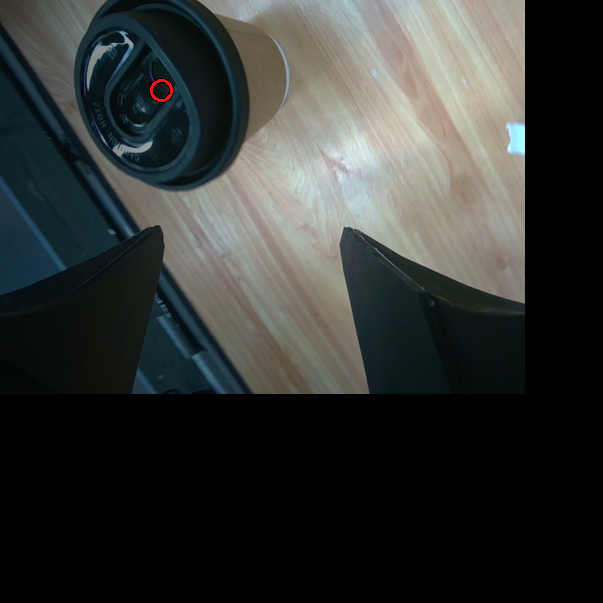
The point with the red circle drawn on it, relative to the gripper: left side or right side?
left
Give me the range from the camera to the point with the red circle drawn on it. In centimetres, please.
14.2
